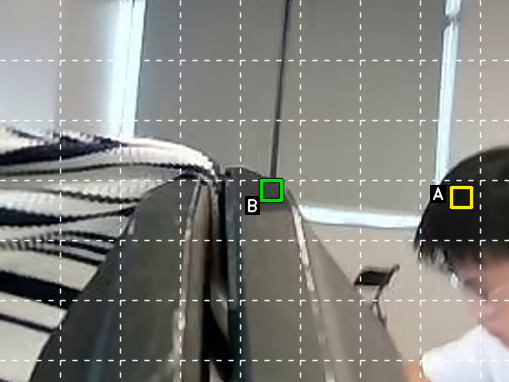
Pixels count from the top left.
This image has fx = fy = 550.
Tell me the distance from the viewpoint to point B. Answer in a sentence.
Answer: The photo places point B at a depth of 8.4cm.
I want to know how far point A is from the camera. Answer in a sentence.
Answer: The photo places point A at a depth of 71.2cm.
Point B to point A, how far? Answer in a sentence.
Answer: The estimated distance from point A to point B is 67.8cm.
